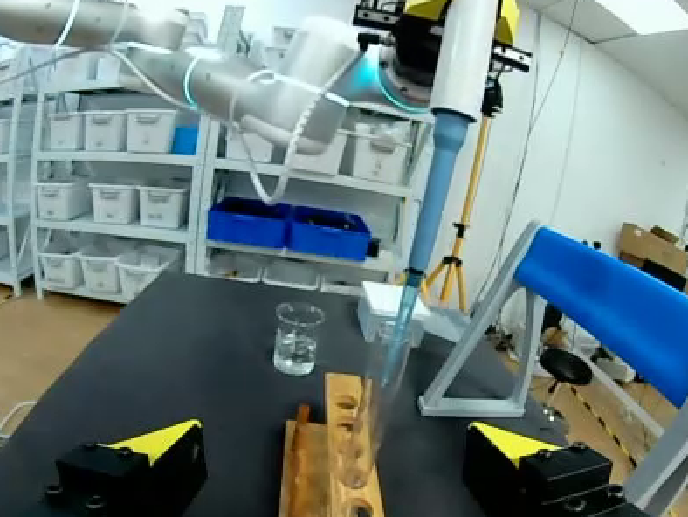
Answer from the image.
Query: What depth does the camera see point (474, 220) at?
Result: Around 2516 mm.
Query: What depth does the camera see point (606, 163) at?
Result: Around 2493 mm.
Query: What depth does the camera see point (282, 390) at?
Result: Around 445 mm.
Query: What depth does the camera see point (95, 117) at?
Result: Around 1609 mm.
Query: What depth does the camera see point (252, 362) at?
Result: Around 490 mm.
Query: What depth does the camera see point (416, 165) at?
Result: Around 2207 mm.
